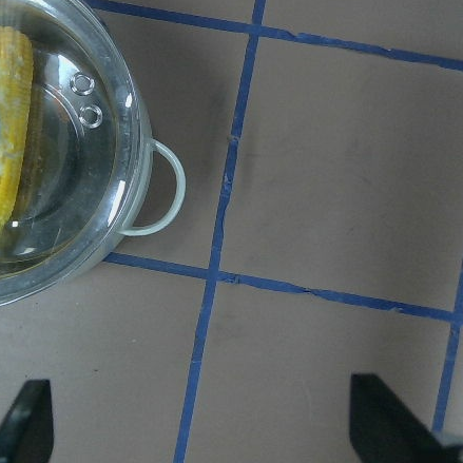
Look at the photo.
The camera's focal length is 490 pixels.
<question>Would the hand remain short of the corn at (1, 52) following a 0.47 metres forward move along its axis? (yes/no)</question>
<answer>no</answer>
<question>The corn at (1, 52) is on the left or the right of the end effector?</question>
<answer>left</answer>
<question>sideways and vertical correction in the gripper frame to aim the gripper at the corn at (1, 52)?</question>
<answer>left: 0.137 metres, up: 0.160 metres</answer>
